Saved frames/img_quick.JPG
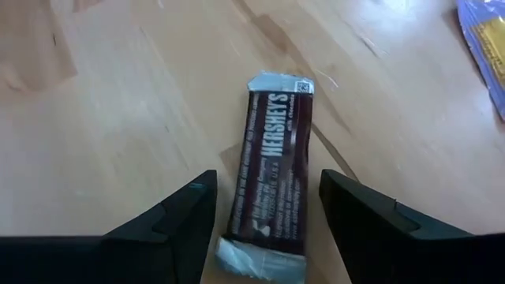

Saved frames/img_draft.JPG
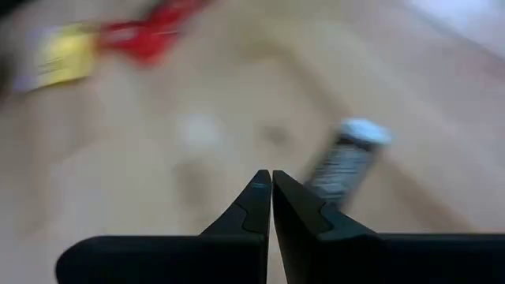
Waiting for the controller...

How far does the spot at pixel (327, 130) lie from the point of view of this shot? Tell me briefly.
Close to 18.1 centimeters.

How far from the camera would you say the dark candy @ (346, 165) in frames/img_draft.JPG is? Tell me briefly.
It's about 16.7 centimeters away.

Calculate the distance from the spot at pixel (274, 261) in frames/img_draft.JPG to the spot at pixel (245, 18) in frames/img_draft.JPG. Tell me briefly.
The distance is about 21.6 centimeters.

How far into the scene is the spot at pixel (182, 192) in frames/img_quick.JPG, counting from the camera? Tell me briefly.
Looks like 8.0 centimeters.

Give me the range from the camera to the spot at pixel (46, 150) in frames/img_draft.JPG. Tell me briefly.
I'd say 23.7 centimeters.

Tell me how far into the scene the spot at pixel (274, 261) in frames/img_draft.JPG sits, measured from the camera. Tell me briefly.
Looks like 15.4 centimeters.

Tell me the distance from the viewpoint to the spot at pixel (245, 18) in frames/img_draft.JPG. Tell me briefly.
Estimated at 25.1 centimeters.

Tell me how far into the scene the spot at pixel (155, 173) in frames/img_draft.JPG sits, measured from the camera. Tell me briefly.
About 19.9 centimeters.

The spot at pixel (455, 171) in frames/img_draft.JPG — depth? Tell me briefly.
I'd say 15.1 centimeters.

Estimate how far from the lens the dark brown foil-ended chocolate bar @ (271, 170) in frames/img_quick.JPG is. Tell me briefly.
Roughly 8.8 centimeters from the viewpoint.

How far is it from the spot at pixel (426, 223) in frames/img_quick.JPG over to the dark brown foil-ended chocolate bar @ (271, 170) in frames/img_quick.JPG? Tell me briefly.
4.5 centimeters or so.

